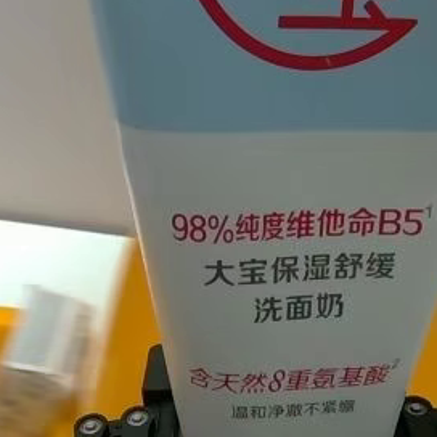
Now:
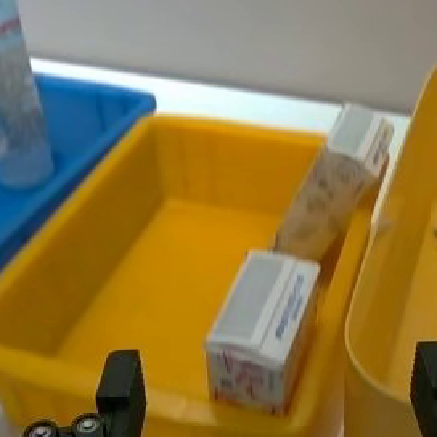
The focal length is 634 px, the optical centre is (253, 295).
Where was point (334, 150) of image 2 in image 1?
[20, 366]
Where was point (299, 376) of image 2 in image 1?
out of view
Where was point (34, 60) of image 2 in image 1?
out of view
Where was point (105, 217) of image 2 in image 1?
out of view
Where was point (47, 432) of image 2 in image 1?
on the gripper
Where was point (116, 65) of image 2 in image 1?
out of view
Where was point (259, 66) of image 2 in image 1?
out of view
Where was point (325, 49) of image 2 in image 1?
[21, 171]
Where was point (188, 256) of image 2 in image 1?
out of view
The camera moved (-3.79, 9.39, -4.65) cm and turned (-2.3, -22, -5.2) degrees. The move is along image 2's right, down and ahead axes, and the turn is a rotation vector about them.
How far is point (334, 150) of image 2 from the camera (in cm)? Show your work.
Match in image 1: (20, 366)
Lens distortion: small
With the camera's turn undone = (20, 366) rotated by (2.3, 22, 5.2) degrees = (269, 327)
Parallax in y = 327 − 150 = 177 px
Pixels from centre = 327 − 295 = 32 px
Depth = (focal length × move down − pixels from centre × move ahead) / parallax = (634 × 9.39 − 32 × (-4.65)) / 177 = (5953.26 − (-148.8)) / 177 = 6102.06 / 177 = 34.5 cm
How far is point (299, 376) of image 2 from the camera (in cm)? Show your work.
Match in image 1: out of view, so can't triangulate
Estimated depth ≈ 27.3 cm
